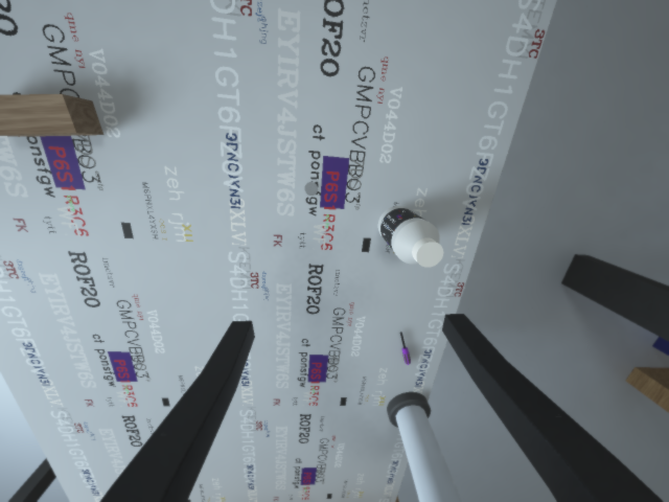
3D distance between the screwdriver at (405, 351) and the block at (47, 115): 586 mm.
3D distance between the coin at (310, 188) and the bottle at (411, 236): 155 mm.
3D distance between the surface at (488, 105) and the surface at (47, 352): 788 mm.
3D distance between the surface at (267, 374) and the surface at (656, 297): 1468 mm.
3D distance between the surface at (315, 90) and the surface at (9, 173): 404 mm.
